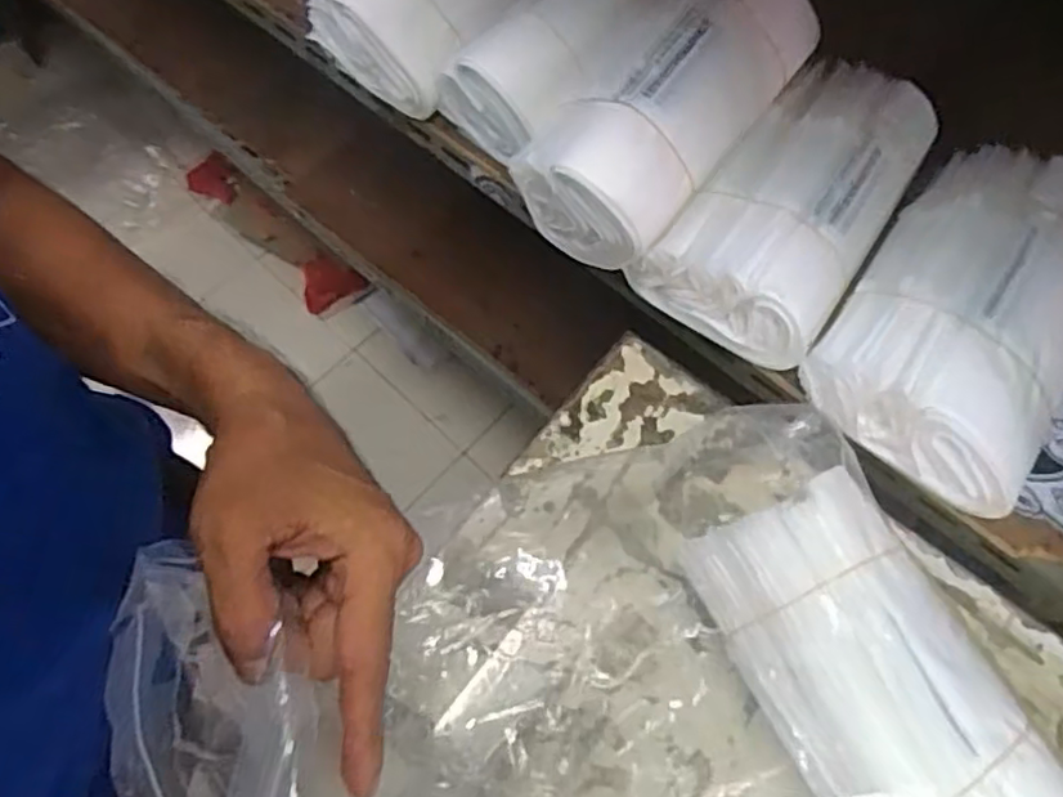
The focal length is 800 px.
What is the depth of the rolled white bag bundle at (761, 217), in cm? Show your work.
Edges: (876, 72), (702, 335)
Actual size: about 24.9 cm
Apparent size = sqrt((876 - 702)^2 + (335 - 72)^2) = 315 px
Distance = focal length * actual size / apparent size = 800 * 24.9 / 315 = 63.2 cm
